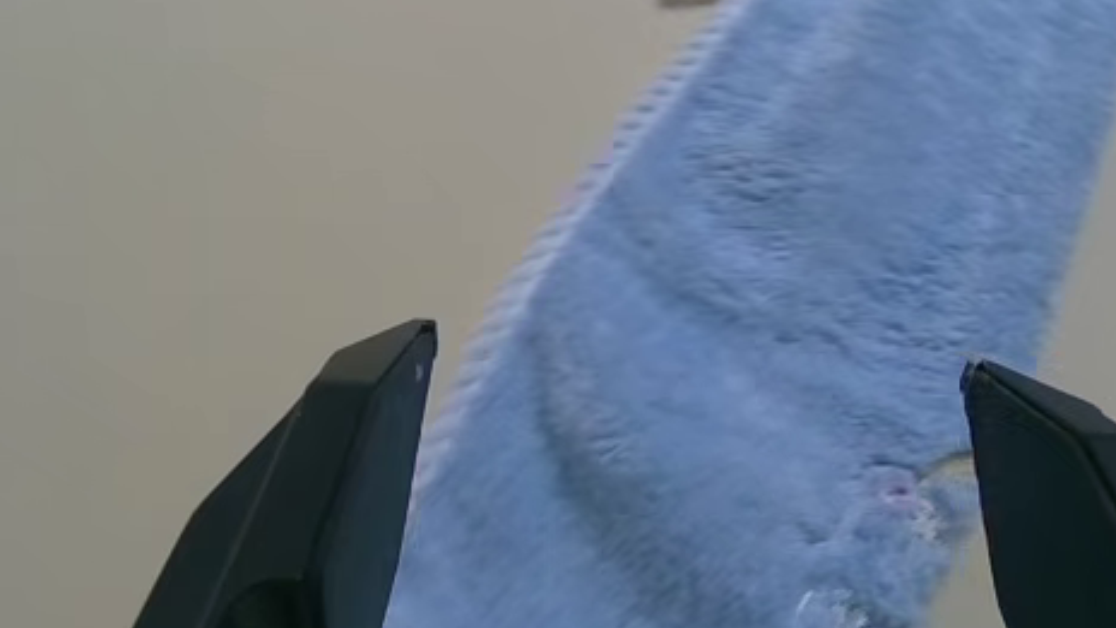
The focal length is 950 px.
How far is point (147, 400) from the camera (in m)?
0.221
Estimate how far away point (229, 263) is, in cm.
24.0
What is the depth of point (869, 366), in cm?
20.2
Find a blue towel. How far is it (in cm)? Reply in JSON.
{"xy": [696, 504], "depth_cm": 19.2}
